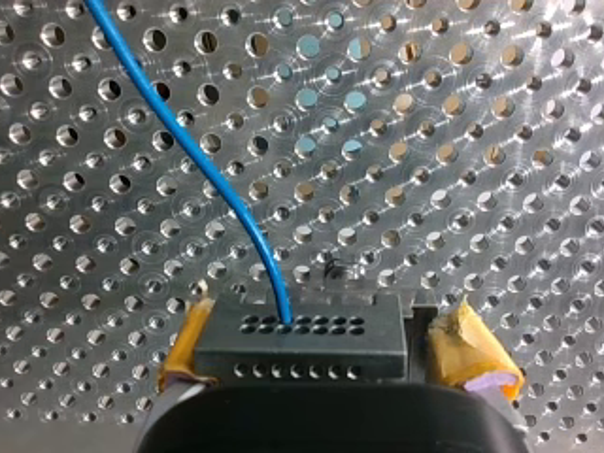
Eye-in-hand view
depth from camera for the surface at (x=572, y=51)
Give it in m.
0.222 m
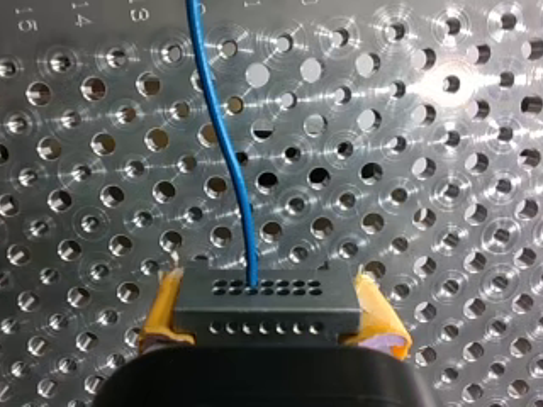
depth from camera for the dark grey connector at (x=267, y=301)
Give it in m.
0.105 m
